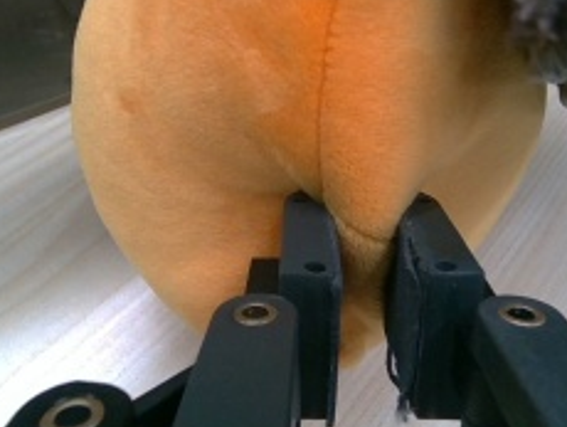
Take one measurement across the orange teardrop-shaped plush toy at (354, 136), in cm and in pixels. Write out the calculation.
True size ≈ 10.1 cm
Edge pixels: (75, 136), (536, 136)
Size in pixels = 536 - 75 = 461 px
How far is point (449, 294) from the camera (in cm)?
7.7
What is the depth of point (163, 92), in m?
0.090
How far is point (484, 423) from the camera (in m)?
0.074
